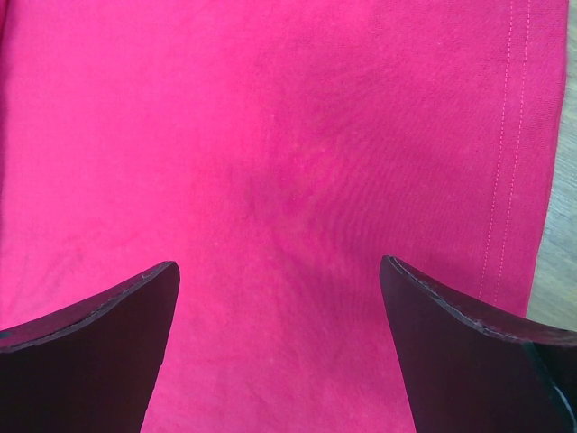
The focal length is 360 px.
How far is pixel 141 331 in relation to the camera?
0.111 meters

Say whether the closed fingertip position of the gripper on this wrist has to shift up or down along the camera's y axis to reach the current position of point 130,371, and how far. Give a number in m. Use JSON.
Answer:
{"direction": "down", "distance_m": 0.025}

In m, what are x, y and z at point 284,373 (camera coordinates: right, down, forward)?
(-0.004, 0.100, 0.230)

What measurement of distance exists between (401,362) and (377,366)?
9.1 cm

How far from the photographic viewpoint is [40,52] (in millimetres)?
265

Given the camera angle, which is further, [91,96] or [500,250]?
[91,96]

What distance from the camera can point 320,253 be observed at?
21.0 centimetres

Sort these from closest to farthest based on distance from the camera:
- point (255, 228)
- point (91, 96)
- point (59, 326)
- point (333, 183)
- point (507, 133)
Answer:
point (59, 326)
point (507, 133)
point (333, 183)
point (255, 228)
point (91, 96)

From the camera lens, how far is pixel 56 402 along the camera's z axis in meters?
0.072

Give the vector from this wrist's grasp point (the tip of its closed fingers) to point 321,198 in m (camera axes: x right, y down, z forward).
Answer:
(0.023, -0.031, 0.055)

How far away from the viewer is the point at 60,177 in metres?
0.277

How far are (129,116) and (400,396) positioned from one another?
0.249 metres

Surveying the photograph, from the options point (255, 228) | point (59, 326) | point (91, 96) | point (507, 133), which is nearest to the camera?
point (59, 326)

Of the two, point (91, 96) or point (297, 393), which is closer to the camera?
point (297, 393)

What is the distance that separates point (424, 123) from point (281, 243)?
10.4 cm

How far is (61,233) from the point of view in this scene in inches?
11.25

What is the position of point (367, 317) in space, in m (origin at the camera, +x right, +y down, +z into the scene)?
(0.044, 0.056, 0.205)

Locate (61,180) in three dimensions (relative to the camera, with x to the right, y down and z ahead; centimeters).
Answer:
(-17.9, -3.0, 27.7)

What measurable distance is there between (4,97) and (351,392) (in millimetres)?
345

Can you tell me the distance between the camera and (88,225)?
273mm

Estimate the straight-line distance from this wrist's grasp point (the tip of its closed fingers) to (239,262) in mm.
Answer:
86

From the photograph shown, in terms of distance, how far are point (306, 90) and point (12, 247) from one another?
295 millimetres

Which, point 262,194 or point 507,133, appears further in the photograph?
point 262,194

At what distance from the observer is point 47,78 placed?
0.266 m

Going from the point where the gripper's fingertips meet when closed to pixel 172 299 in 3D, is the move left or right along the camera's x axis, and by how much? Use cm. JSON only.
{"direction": "left", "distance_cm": 4.1}

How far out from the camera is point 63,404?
0.075m

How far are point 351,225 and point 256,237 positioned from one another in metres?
0.060
